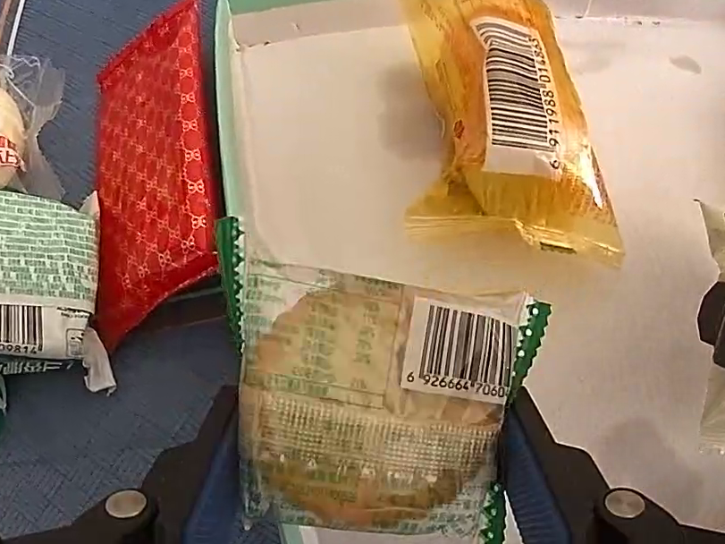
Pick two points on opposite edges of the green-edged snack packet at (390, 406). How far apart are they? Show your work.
True span ≈ 5.1 cm
Endpoints: (241, 377), (501, 429)
Span in pixels = √((501 - 241)² + (429 - 377)²) = 265 px
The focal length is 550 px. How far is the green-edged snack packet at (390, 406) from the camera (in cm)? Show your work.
Depth = focal length × true span / span in pixels = 550 × 5.1 / 265 = 10.6 cm
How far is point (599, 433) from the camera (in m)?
0.153
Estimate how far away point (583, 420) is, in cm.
15.5
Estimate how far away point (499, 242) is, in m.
0.178
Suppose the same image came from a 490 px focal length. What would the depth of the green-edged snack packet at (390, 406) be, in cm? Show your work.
Depth = focal length × true span / span in pixels = 490 × 5.1 / 265 = 9.4 cm
